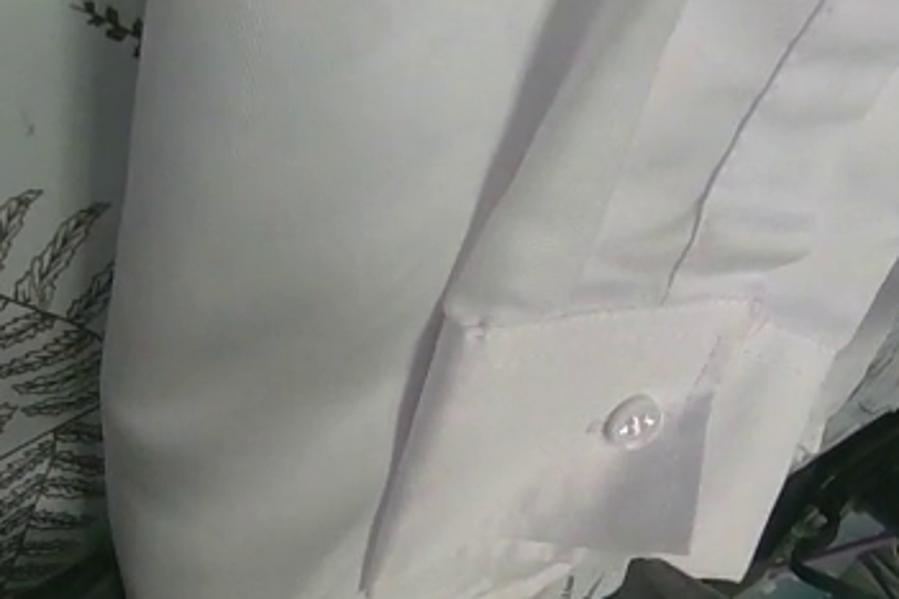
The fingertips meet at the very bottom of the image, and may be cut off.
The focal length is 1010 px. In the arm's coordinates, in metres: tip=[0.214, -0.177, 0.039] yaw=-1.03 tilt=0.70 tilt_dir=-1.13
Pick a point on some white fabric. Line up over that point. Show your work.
White fabric: pixel (534, 129)
Going straight down, the gripper lands at: (329, 524)
Offset right in the image ≈ 0.044 m
Offset up in the image ≈ 0.046 m
Image right, in the arm's axes = (cos(yaw), sin(yaw)) = (cos(-1.03), sin(-1.03)) = (0.515, -0.857)
Image up, in the arm's axes = (-sin(yaw), cos(yaw)) = (0.857, 0.515)
Move = offset right × image right + offset up × image up = 0.044 × (0.515, -0.857) + 0.046 × (0.857, 0.515) = (0.062, -0.014) m
Target = tip + move = (0.214, -0.177) + (0.062, -0.014) = (0.276, -0.191) m
Length of the move = √(0.062² + (-0.014)²) = 0.064 m
Lined up before moving (within 0.02 m)? 0.064 ≥ 0.02, so no
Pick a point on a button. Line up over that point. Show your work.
Button: pixel (636, 423)
Going straight down, the gripper lands at: (329, 524)
Offset right in the image ≈ 0.067 m
Offset up in the image ≈ -0.023 m, after correcting for the viewing angle (in raw pixels, the point is above the landing spot)
Image right, in the arm's axes = (cos(yaw), sin(yaw)) = (cos(-1.03), sin(-1.03)) = (0.515, -0.857)
Image up, in the arm's axes = (-sin(yaw), cos(yaw)) = (0.857, 0.515)
Move = offset right × image right + offset up × image up = 0.067 × (0.515, -0.857) + (-0.023) × (0.857, 0.515) = (0.015, -0.069) m
Target = tip + move = (0.214, -0.177) + (0.015, -0.069) = (0.229, -0.246) m
Length of the move = √(0.015² + (-0.069)²) = 0.071 m
Lined up before moving (within 0.02 m)? 0.071 ≥ 0.02, so no
